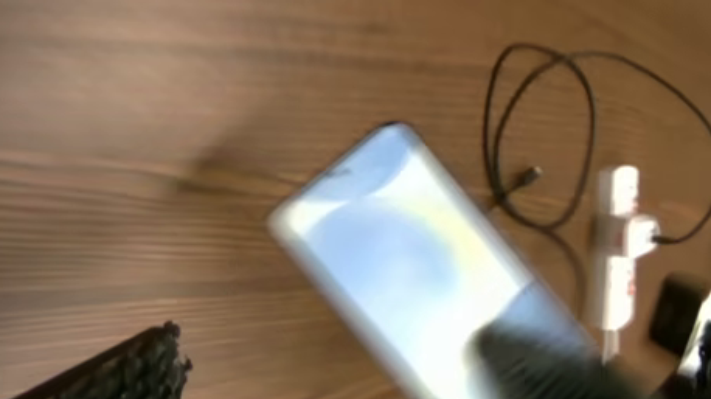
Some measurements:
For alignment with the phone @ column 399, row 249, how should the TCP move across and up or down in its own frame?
1.2 centimetres to the left, 6.3 centimetres down

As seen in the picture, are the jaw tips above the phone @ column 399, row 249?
no

